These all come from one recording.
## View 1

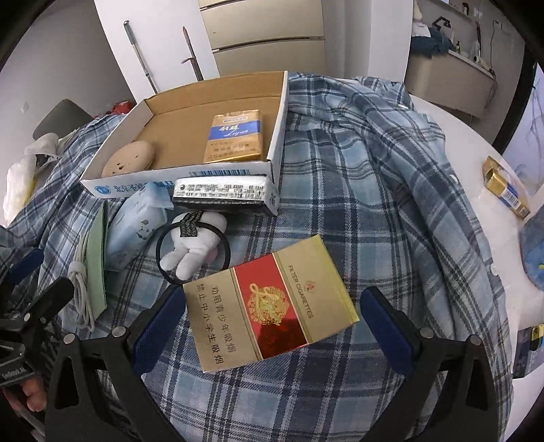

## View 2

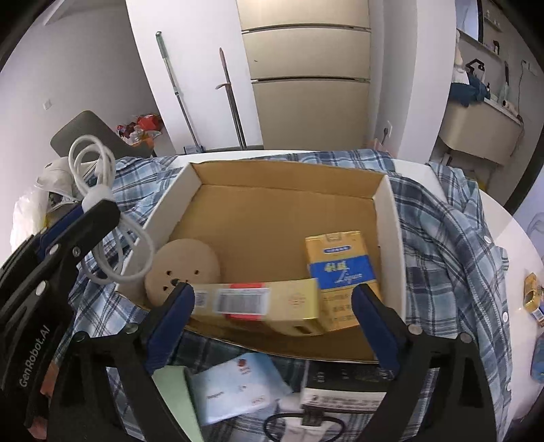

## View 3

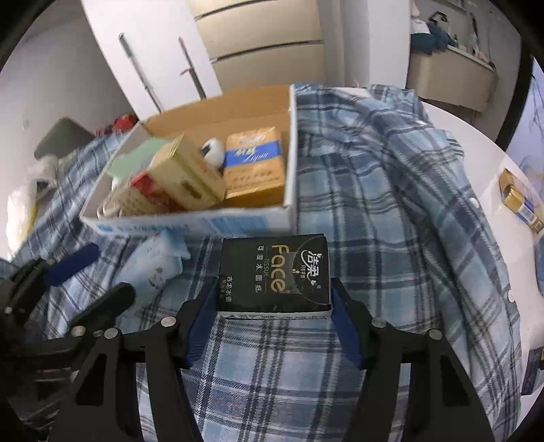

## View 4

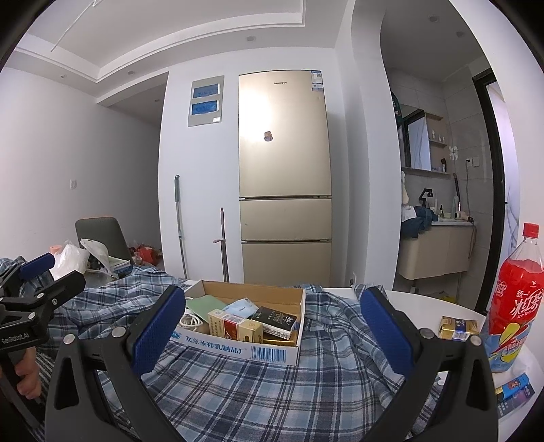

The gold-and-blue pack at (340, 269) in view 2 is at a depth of 0.17 m.
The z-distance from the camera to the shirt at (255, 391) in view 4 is 0.20 m.
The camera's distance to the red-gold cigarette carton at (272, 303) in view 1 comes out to 0.10 m.
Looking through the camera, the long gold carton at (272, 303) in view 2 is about 0.11 m away.
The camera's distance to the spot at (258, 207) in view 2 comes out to 0.24 m.
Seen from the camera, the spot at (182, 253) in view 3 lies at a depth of 0.14 m.
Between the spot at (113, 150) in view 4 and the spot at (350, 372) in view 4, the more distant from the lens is the spot at (113, 150) in view 4.
